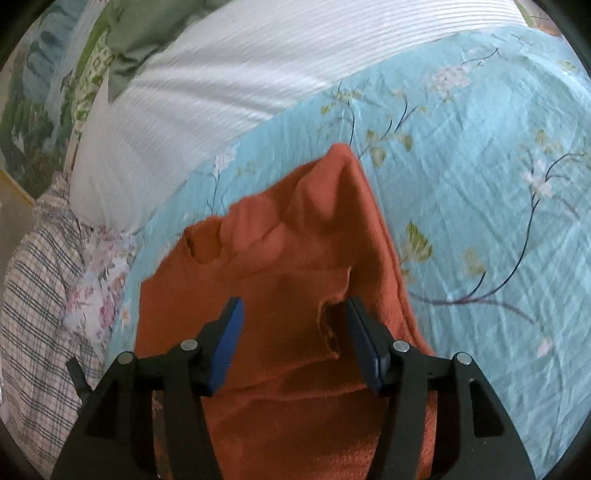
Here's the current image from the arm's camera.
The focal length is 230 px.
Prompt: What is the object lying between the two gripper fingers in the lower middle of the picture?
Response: A rust-orange piece of cloth.

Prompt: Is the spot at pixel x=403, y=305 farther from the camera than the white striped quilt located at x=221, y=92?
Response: No.

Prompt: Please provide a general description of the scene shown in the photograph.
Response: A crumpled rust-orange cloth lies on light blue fabric printed with branches, leaves and pale flowers. White striped fabric is spread across the top, while plaid and floral fabrics are visible at the left. Two dark gripper fingers with blue inner tips extend into view from the bottom.

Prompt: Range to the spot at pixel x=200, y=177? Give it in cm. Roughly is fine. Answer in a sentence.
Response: It's about 44 centimetres away.

